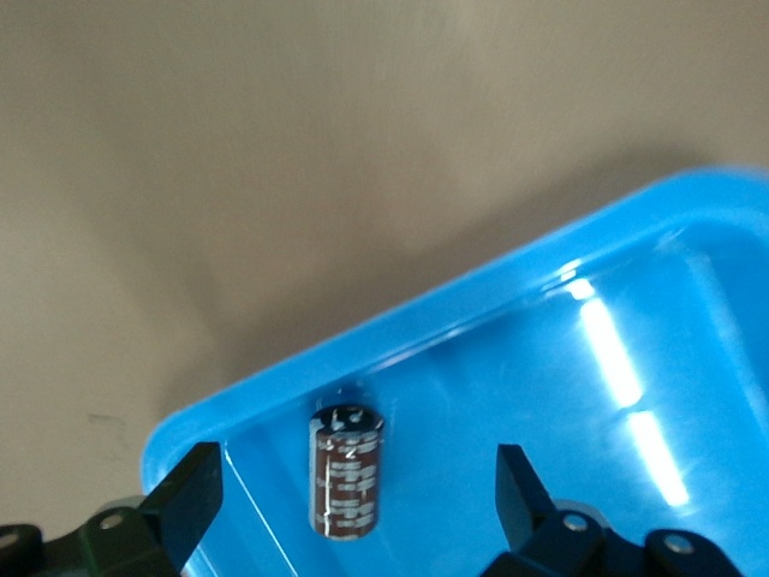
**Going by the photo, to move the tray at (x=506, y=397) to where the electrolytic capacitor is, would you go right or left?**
left

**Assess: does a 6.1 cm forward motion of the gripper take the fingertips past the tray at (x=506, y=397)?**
Yes

